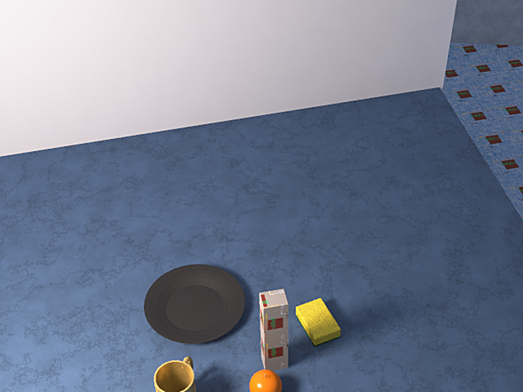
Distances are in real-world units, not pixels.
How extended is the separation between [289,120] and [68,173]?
0.611 m

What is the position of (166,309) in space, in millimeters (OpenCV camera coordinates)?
(-209, 250, 1886)

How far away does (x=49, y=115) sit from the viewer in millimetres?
2216

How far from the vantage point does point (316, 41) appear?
224.5cm

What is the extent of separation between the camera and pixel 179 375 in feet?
5.574

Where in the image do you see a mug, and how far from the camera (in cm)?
(176, 376), 170.3 cm

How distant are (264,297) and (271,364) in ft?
0.621

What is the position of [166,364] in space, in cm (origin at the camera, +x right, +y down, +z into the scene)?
(-18.5, 32.8, 166.6)

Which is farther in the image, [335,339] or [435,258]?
[435,258]

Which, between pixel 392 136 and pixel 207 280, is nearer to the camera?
pixel 207 280

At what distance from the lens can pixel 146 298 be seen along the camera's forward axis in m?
1.888

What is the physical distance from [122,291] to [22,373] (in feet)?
0.930

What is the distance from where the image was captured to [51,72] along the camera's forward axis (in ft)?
6.982

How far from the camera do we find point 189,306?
189.2 centimetres

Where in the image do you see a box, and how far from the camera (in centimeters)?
[274,329], 167.5 centimeters

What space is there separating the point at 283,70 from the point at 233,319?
754 mm

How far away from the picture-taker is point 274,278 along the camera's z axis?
6.397ft

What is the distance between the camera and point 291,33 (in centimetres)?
221.1

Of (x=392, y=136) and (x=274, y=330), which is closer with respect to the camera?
(x=274, y=330)
